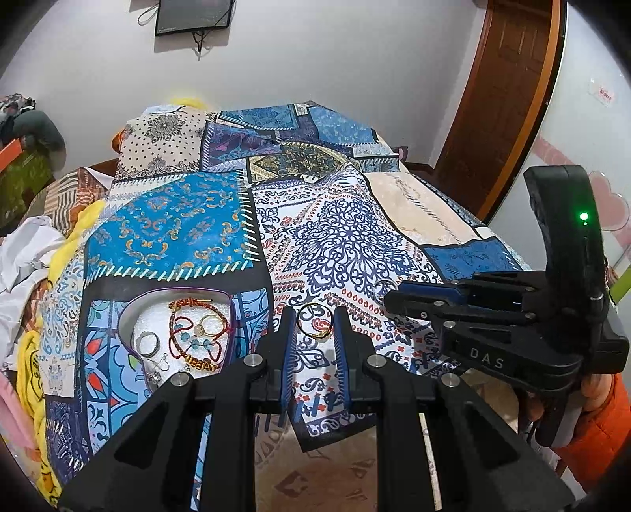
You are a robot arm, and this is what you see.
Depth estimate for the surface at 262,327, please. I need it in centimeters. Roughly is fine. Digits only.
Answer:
19
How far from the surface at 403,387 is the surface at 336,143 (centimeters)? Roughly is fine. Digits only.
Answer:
69
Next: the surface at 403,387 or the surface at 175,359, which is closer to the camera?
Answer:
surface at 403,387
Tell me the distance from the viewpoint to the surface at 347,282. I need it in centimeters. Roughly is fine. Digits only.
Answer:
20
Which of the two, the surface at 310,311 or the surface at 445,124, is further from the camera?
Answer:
surface at 445,124
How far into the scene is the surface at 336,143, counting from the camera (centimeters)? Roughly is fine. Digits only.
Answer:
65
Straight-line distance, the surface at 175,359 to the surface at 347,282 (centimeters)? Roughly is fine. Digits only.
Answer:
15
